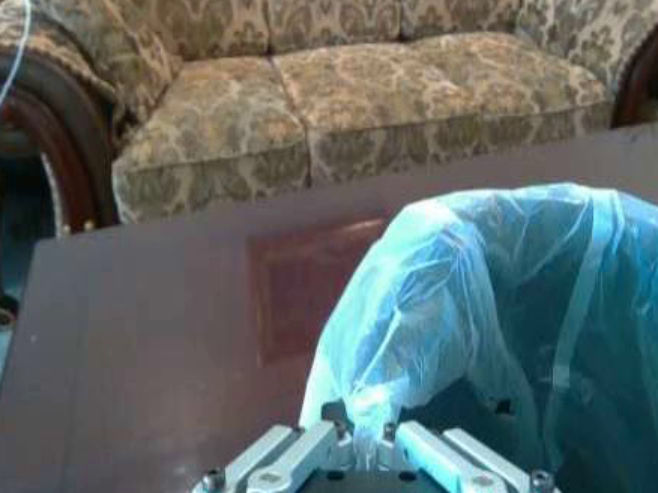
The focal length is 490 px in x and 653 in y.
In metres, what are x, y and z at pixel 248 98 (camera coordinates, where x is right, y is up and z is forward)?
(-0.241, 0.335, 1.471)

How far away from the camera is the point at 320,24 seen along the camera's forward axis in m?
1.823

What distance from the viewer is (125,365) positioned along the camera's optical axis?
684 millimetres

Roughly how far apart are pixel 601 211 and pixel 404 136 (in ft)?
3.870

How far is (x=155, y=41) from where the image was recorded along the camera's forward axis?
150.9 cm

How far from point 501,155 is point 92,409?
0.969m

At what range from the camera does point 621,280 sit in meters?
0.274

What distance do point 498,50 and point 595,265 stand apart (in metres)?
1.684

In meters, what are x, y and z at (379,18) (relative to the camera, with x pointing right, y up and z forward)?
(0.195, 0.660, 1.880)

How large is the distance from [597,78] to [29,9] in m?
1.736

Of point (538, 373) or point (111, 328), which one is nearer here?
point (538, 373)

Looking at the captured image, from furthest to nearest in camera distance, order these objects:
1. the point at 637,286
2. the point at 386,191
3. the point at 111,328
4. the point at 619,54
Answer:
the point at 619,54
the point at 386,191
the point at 111,328
the point at 637,286

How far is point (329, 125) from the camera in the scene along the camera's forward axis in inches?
54.78

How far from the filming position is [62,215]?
4.275ft

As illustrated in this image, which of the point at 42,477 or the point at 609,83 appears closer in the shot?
the point at 42,477

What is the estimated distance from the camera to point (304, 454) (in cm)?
17.3

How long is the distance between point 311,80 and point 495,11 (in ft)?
2.940

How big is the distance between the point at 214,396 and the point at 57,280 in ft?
1.236

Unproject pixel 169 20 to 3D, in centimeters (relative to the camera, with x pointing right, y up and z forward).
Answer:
(-54.5, 58.0, 167.0)

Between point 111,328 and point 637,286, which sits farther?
point 111,328

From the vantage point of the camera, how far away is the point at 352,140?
1.397 m

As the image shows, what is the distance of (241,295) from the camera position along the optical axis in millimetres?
798

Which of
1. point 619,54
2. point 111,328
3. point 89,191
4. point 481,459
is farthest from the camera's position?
point 619,54
